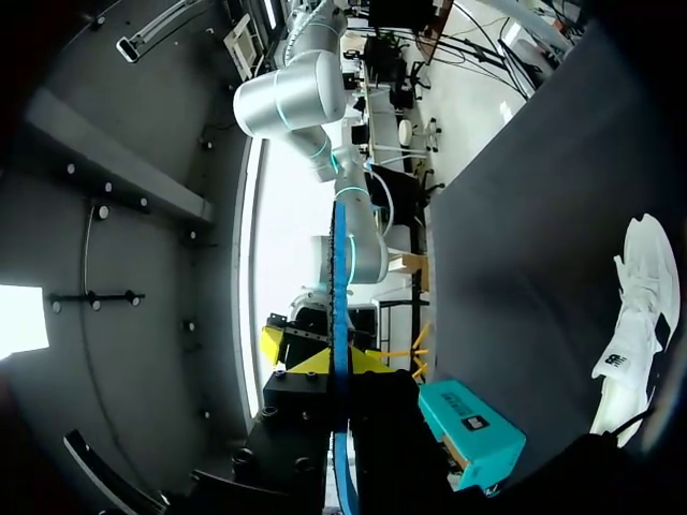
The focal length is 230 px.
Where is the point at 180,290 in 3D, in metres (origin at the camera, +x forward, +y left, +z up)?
(2.528, 2.200, -0.371)

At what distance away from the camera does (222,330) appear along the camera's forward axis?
2.874m

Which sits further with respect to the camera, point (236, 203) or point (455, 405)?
point (236, 203)

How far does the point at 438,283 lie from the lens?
0.843m

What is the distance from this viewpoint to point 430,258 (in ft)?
3.049

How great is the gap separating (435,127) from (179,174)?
3359 millimetres

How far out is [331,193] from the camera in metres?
3.281

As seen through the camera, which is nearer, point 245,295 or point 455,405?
point 455,405

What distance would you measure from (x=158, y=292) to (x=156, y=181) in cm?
130.4

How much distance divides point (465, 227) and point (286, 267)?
2.859 meters

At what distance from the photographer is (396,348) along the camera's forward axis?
3112 millimetres

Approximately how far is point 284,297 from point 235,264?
85.6 cm

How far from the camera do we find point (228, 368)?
9.278ft

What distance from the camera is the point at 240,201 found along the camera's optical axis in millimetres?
2956

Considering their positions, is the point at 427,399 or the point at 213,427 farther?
the point at 213,427

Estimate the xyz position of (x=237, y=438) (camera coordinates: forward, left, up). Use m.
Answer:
(2.676, 1.754, -2.962)

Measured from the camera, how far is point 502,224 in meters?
0.430

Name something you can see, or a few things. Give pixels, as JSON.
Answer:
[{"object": "shoe", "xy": [633, 312]}]
